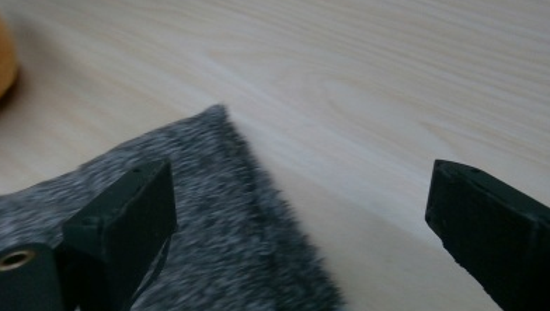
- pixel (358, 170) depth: 0.177 m
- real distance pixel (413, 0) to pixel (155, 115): 0.221 m
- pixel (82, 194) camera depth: 0.165 m
